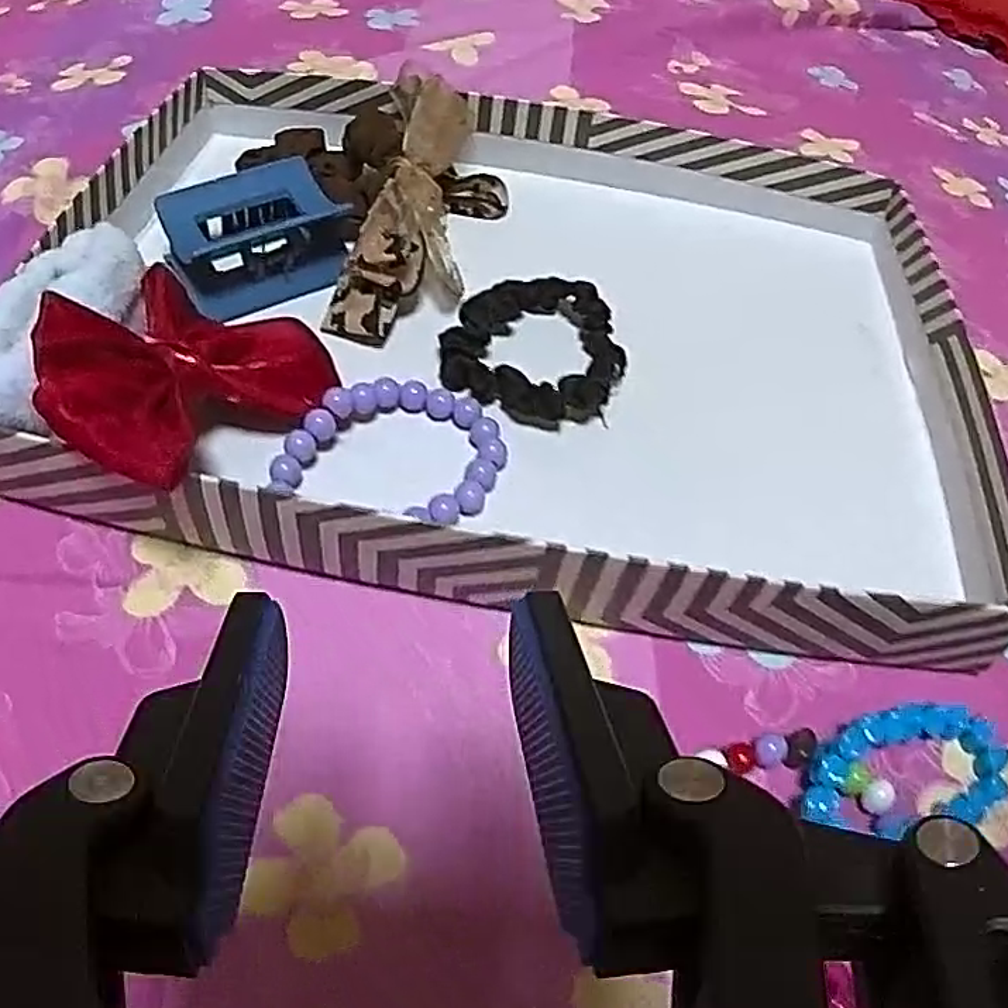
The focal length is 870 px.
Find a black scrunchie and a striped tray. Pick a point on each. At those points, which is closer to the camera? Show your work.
Black scrunchie: pixel (577, 398), depth ≈ 27.6 cm
Striped tray: pixel (216, 513), depth ≈ 22.3 cm
Compare the depths: 22.3 < 27.6
Answer: striped tray
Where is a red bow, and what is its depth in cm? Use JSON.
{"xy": [114, 392], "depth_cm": 22.0}
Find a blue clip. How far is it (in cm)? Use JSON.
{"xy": [255, 238], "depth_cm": 29.6}
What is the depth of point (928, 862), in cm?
6.1
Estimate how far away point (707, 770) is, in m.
0.078
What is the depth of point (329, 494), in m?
0.256
